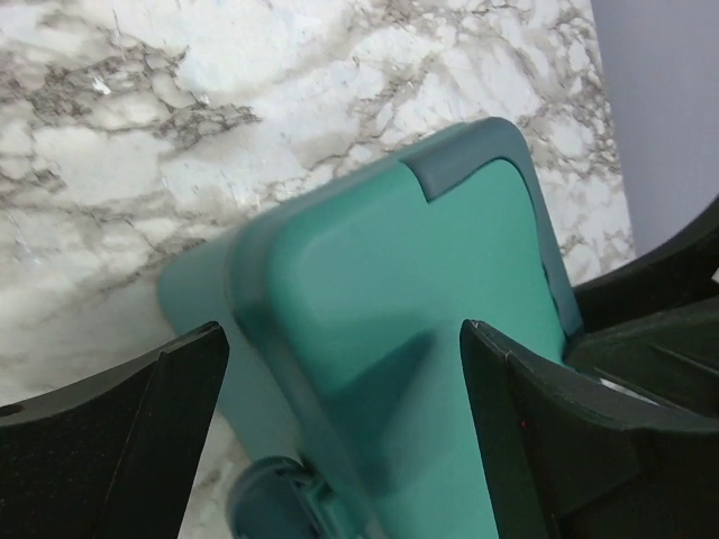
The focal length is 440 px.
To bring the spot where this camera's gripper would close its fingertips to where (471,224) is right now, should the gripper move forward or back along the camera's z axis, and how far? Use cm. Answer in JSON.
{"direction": "forward", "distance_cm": 2.3}

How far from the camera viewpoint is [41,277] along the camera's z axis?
21.2 centimetres

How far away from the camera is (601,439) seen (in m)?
0.07

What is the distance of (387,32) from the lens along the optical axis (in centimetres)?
36.3

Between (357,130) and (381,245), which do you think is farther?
(357,130)

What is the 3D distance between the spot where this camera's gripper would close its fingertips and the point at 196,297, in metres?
0.07

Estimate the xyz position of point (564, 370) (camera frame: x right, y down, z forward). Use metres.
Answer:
(0.045, 0.021, 0.099)

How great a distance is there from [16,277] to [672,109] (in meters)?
0.74

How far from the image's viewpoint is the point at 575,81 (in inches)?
22.18

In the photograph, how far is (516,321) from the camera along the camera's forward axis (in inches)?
7.36

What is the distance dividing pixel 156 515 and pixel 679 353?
210 mm

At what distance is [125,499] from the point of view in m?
0.09

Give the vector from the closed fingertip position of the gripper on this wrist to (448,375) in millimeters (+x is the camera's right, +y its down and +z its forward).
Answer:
(38, 17, 8)

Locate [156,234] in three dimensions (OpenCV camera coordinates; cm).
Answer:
(-11.6, -2.3, 24.6)

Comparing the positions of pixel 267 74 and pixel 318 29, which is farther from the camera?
pixel 318 29

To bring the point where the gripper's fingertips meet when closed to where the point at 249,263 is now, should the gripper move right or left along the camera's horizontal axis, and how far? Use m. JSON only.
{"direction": "left", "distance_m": 0.026}

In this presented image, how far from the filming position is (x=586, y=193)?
0.56 m

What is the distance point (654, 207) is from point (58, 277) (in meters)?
0.72

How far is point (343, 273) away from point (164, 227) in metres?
0.16

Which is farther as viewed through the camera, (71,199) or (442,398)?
(71,199)

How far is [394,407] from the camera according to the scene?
0.14 m

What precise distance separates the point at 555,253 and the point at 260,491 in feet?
0.55

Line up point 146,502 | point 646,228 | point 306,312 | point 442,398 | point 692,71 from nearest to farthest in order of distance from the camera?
point 146,502, point 306,312, point 442,398, point 692,71, point 646,228

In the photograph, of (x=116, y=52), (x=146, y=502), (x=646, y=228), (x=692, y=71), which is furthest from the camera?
(x=646, y=228)

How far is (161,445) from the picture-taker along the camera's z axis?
101 millimetres

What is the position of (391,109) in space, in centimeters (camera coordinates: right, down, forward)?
(2.3, -13.6, 36.1)
